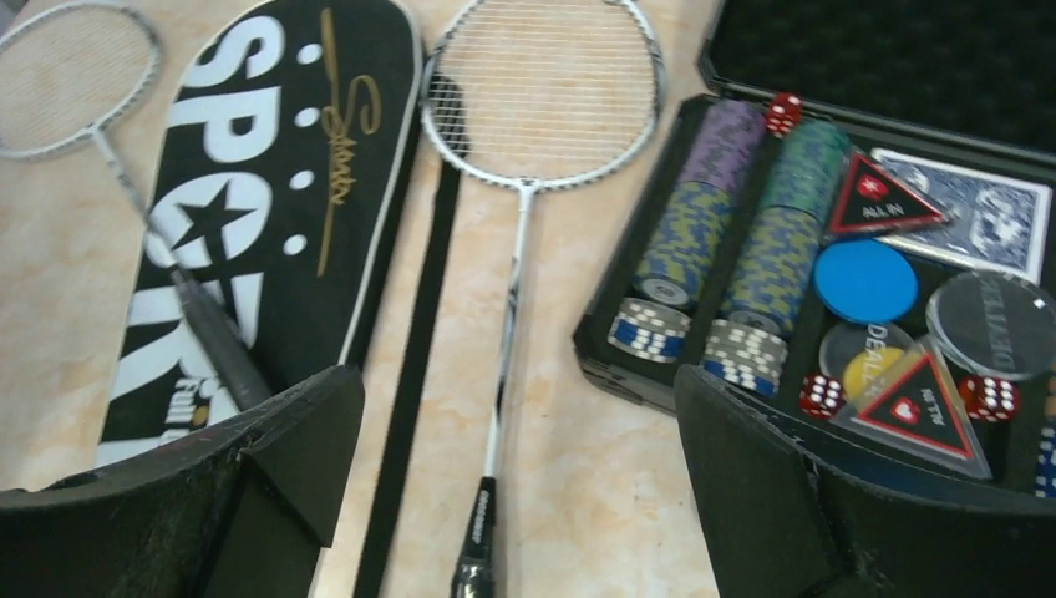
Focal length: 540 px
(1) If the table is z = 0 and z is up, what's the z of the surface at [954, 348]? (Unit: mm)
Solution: It's 68 millimetres up.
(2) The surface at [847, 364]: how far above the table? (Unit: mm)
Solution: It's 53 millimetres up.
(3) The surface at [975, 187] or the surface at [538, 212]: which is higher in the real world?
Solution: It's the surface at [975, 187].
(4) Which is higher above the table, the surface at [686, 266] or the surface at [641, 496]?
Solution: The surface at [686, 266] is higher.
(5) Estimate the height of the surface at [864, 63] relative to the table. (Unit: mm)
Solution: It's 69 millimetres up.
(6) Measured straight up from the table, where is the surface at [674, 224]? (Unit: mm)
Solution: Its height is 69 millimetres.
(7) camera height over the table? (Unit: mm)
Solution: The camera is at 340 millimetres.
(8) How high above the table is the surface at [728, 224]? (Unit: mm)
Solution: Its height is 60 millimetres.
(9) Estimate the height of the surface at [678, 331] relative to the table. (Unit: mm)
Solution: It's 61 millimetres up.
